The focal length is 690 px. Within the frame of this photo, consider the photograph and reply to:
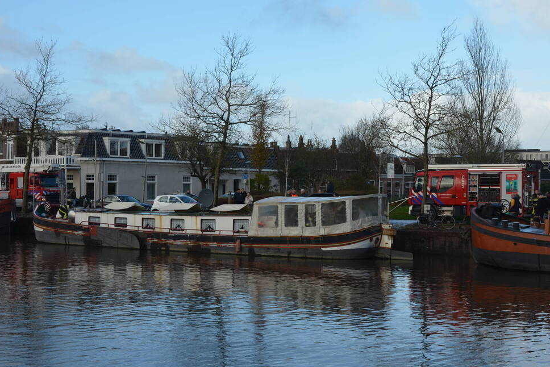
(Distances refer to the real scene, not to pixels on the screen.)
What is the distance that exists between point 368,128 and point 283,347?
1488 inches

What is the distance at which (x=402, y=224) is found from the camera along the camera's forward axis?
3524cm

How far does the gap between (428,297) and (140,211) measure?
66.3ft

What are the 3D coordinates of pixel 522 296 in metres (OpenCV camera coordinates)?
(6.99, 3.19, 19.54)

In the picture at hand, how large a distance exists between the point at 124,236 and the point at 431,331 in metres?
21.4

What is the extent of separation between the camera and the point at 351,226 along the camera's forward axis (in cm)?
2740

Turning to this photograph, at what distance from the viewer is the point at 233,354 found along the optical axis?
41.2 feet

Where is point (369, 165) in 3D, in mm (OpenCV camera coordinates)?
(10076, -1967, 73643)

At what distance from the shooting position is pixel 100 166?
194 feet

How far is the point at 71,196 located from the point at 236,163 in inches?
824

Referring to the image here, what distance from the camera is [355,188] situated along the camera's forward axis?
62.9 m

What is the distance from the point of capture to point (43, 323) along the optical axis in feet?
49.9

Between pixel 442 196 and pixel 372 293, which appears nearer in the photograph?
pixel 372 293

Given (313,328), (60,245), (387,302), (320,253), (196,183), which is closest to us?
(313,328)

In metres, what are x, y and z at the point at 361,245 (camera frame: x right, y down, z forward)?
(3.43, 2.47, 27.42)

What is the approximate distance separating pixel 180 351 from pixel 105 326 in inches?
113

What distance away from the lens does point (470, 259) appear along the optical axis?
2894cm

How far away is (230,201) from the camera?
45111mm

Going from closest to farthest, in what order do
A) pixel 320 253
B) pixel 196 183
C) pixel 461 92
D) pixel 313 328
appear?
pixel 313 328 < pixel 320 253 < pixel 461 92 < pixel 196 183

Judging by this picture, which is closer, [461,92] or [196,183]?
[461,92]

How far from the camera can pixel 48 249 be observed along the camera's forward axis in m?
33.9

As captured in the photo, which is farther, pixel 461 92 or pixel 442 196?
pixel 461 92

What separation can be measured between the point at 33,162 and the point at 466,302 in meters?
48.4
